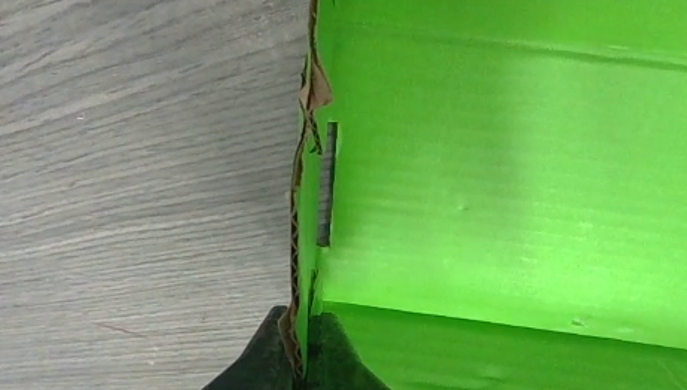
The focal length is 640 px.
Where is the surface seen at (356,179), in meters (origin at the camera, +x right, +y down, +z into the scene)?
(0.003, -0.003, 0.140)

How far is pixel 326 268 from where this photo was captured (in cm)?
15.8

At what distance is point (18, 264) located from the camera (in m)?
0.182

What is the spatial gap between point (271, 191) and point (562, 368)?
3.25 inches

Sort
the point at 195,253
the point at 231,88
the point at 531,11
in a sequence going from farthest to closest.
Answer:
the point at 195,253
the point at 231,88
the point at 531,11

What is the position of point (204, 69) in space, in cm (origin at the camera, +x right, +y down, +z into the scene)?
(-2.8, -2.5, 13.0)

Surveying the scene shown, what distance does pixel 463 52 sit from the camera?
119mm

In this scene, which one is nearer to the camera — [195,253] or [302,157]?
[302,157]

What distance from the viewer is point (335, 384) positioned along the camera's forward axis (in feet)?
0.302

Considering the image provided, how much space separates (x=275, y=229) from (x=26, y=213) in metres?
0.069

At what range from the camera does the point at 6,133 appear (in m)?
0.149

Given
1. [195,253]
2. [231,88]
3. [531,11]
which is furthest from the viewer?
[195,253]

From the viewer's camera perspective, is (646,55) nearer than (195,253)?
Yes

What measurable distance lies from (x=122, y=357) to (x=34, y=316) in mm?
31

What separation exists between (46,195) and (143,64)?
0.174 ft

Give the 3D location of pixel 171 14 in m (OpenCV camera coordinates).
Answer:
(-0.033, -0.034, 0.124)

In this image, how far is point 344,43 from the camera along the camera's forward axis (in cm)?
12.0

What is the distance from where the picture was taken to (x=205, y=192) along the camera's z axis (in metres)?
0.153

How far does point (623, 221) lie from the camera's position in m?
0.138

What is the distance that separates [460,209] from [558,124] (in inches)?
1.09

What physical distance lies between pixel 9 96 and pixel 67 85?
1.6cm

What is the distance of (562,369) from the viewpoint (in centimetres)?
15.6
